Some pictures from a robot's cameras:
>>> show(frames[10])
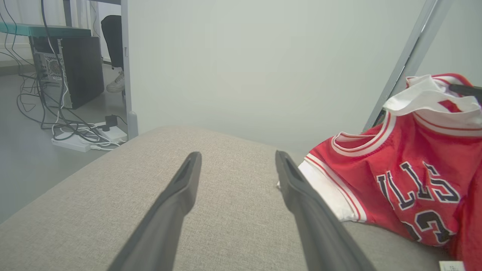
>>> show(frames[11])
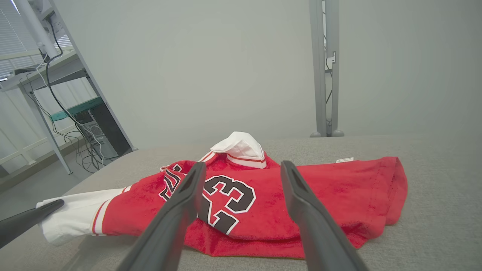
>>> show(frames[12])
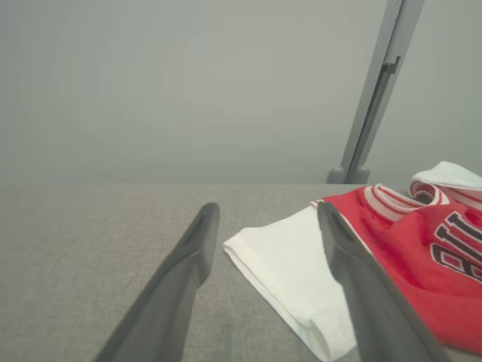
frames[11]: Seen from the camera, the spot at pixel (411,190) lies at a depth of 8.9 in.
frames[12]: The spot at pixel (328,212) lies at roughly 3.5 in from the camera.
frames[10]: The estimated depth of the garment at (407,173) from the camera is 9.6 in.
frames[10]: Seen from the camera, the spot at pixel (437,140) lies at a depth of 8.7 in.
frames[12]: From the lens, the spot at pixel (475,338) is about 4.6 in away.
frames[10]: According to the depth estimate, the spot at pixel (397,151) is 9.8 in from the camera.
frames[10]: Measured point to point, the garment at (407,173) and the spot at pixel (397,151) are 1.3 in apart.
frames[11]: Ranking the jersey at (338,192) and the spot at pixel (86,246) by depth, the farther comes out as the spot at pixel (86,246).
